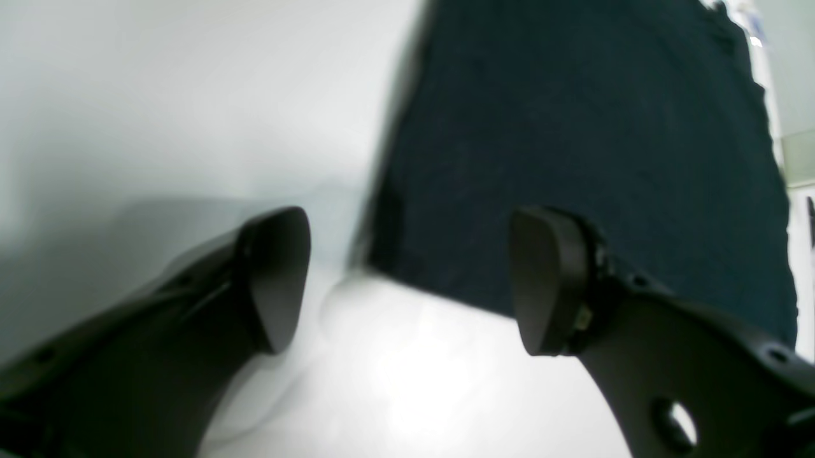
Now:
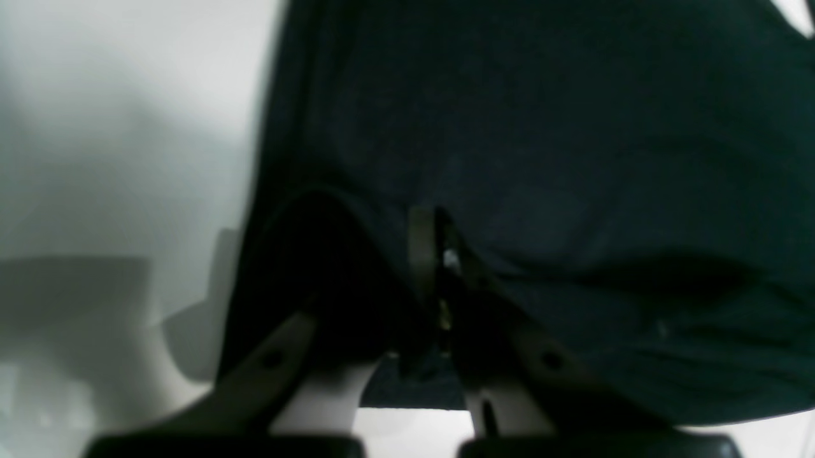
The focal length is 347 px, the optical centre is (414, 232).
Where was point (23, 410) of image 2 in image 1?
[68, 126]
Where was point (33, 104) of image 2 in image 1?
out of view
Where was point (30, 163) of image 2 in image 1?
out of view
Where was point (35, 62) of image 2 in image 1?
out of view
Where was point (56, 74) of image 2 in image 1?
out of view
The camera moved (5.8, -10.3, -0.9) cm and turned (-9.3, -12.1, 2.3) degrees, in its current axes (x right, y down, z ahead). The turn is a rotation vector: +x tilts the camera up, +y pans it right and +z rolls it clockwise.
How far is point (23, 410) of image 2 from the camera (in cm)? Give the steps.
Match in image 1: (68, 126)
Lens distortion: too large to triangulate
Depth ≈ 11.5 cm
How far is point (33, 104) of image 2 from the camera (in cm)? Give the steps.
Match in image 1: out of view, so can't triangulate
Depth ≈ 11.5 cm
